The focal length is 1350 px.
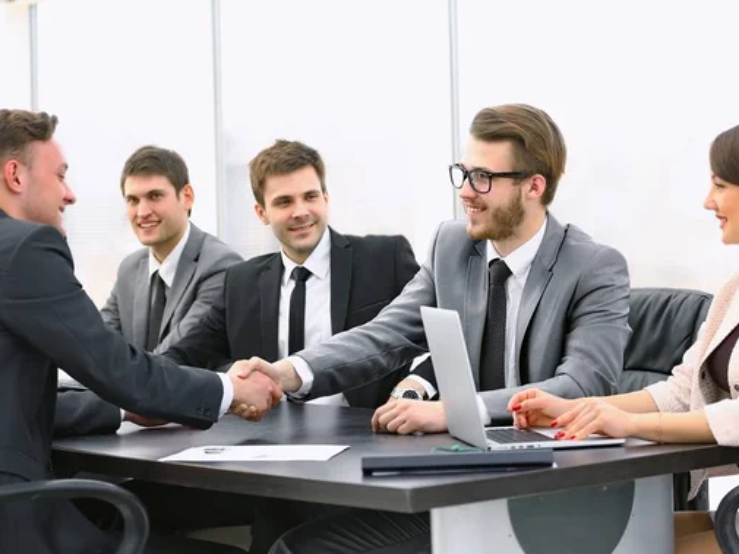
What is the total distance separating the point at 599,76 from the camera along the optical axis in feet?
20.4

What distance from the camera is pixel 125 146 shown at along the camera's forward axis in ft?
29.6

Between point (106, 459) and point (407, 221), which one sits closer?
point (106, 459)

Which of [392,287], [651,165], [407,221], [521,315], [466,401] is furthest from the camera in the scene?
[407,221]

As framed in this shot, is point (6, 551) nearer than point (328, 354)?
Yes

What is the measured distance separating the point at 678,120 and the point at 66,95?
5.00 meters

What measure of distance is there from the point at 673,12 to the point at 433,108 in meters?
1.58

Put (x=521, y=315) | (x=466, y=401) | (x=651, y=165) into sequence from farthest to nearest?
1. (x=651, y=165)
2. (x=521, y=315)
3. (x=466, y=401)

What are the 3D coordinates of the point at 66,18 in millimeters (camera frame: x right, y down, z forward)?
(-2104, -1800, 9424)

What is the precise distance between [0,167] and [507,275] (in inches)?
55.5

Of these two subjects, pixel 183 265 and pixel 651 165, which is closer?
pixel 183 265

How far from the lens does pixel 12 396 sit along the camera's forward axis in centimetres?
296

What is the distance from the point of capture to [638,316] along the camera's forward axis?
4.08m

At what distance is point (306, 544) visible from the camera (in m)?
3.10

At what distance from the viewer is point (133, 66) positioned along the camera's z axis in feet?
29.2

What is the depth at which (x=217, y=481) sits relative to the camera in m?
2.70

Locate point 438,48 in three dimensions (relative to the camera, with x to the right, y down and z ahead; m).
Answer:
(0.36, -1.19, 7.01)

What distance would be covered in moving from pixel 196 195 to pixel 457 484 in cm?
638

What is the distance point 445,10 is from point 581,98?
1043 millimetres

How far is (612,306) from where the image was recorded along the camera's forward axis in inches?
144

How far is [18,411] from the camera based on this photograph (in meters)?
2.96

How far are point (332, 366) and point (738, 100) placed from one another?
262cm

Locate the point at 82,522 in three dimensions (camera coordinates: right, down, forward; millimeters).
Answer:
(-640, 549, 3026)
